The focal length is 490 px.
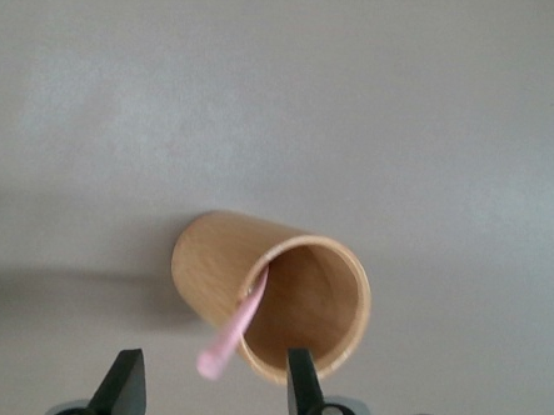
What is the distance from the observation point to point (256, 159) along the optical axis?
36.1 cm

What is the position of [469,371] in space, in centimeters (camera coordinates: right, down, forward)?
(18.9, 16.2, 49.1)

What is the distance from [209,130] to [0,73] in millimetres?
137

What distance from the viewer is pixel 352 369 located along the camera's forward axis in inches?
16.77

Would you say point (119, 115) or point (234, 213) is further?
point (234, 213)

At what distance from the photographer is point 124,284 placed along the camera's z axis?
0.329 m

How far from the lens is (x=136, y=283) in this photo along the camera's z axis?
1.093ft

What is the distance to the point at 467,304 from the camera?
0.478 meters

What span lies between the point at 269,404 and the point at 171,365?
92 mm

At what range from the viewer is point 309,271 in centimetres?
31.9

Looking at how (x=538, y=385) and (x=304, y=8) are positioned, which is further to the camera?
(x=538, y=385)

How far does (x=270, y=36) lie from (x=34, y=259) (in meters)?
0.225

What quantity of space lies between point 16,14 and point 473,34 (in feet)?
1.216

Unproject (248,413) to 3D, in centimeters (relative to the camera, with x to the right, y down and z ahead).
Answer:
(-2.3, 16.3, 38.5)

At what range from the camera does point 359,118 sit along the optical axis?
1.302 feet

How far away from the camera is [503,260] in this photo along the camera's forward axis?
0.492 meters

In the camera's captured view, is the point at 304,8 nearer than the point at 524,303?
Yes

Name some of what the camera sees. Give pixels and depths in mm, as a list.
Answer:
- pink chopstick (238, 333): 229 mm
- orange-brown cup (275, 289): 345 mm
